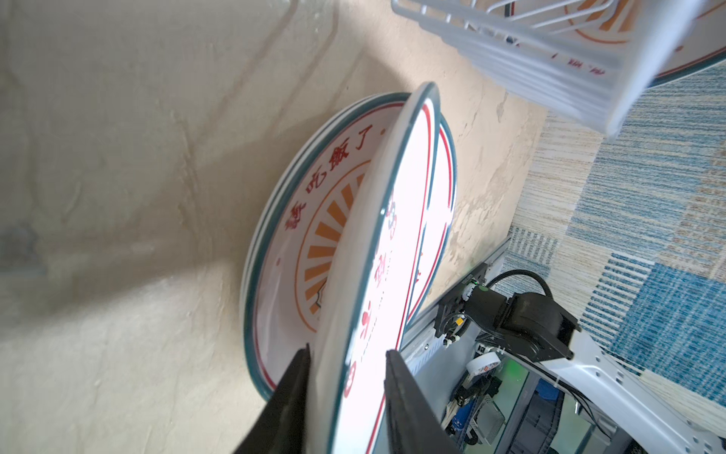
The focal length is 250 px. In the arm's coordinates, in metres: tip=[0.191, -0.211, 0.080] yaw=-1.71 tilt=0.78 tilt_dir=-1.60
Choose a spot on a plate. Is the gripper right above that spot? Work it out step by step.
Plate: pixel (369, 271)
Spot straight below the gripper: (255, 282)
Offset right in the image ≈ 0.000 m
Offset up in the image ≈ 0.043 m
Image right, in the arm's axes = (cos(yaw), sin(yaw)) = (cos(-1.71), sin(-1.71)) = (-0.139, -0.990)
Image up, in the arm's axes = (-sin(yaw), cos(yaw)) = (0.990, -0.139)
Move = offset right * image right + offset up * image up = 0.000 * (-0.139, -0.990) + 0.043 * (0.990, -0.139) = (0.043, -0.006) m
New position = tip + move = (0.191, -0.211) + (0.043, -0.006) = (0.234, -0.217) m
Length of the move = sqrt(0.043^2 + (-0.006)^2) = 0.043 m
Lined up (within 0.02 m)? 0.043 >= 0.02, so no
